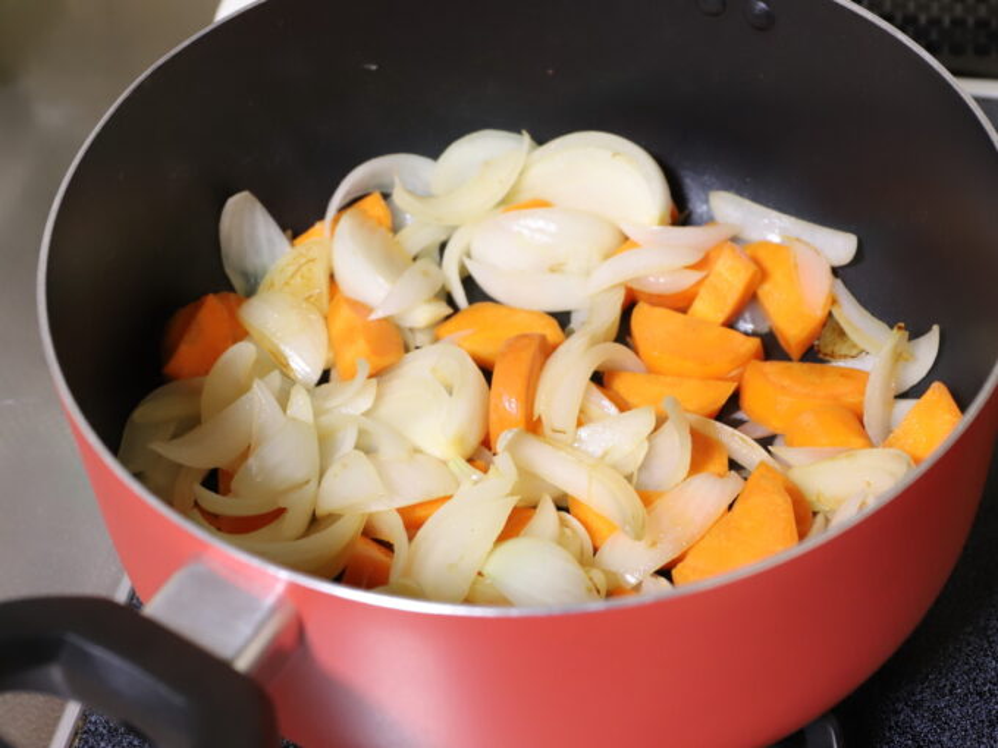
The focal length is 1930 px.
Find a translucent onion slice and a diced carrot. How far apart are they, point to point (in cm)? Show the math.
Translucent onion slice: at (598, 178), depth ≈ 48.2 cm
Diced carrot: at (667, 386), depth ≈ 45.3 cm
Difference across the image ≈ 5.4 cm
Depth difference = 48.2 - 45.3 = 2.9 cm
Straight-line distance = √(difference across the image² + depth difference²) = √(5.4² + 2.9²) = 6.1 cm
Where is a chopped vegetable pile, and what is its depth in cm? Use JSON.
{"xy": [530, 395], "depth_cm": 44.3}
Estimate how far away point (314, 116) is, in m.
0.483
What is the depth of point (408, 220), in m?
0.494
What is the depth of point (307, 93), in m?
0.479
